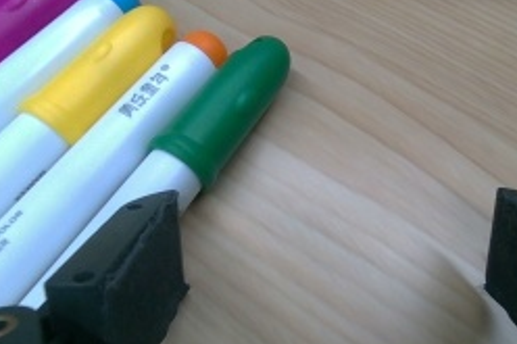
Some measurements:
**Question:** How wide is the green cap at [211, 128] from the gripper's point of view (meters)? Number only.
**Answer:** 0.016

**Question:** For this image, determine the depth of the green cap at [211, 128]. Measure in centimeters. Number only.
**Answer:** 10.9

